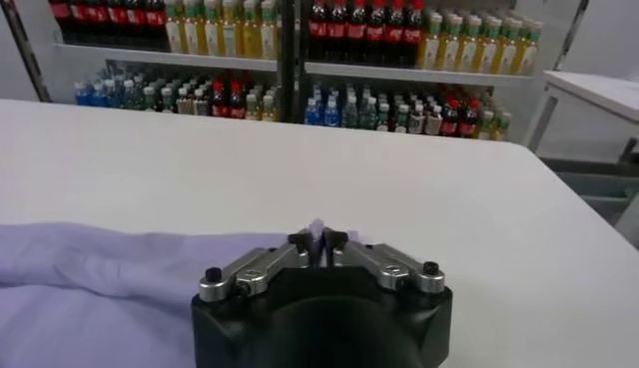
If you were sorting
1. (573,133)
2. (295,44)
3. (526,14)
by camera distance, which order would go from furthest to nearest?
1. (573,133)
2. (526,14)
3. (295,44)

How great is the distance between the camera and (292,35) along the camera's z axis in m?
1.16

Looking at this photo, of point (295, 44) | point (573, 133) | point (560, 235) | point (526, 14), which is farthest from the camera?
point (573, 133)

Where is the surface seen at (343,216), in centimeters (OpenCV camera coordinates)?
(2.3, 3.1, 36.5)

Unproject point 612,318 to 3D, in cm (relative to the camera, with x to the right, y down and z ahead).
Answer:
(24.1, 10.8, 27.3)

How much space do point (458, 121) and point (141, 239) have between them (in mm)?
1336

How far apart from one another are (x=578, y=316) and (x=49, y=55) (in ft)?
5.71

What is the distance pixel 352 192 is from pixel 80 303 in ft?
0.93

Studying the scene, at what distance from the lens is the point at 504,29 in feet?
3.96

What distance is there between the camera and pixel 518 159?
1.673ft

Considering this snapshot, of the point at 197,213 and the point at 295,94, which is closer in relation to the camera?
the point at 197,213

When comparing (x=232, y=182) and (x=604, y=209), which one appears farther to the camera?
(x=604, y=209)

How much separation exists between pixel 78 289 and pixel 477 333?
31.8 cm

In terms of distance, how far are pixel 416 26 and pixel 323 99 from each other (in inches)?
18.34

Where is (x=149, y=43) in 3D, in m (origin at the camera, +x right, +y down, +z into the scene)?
(-0.681, -0.565, 1.286)

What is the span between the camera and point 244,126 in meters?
0.55

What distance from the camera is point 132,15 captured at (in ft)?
4.01

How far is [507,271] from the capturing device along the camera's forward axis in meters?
0.31

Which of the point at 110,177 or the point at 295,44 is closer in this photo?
the point at 110,177

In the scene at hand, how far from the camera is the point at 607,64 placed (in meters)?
1.81

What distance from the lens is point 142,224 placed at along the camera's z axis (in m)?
0.33

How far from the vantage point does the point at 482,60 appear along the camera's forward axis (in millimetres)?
1257

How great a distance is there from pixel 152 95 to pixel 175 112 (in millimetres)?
108
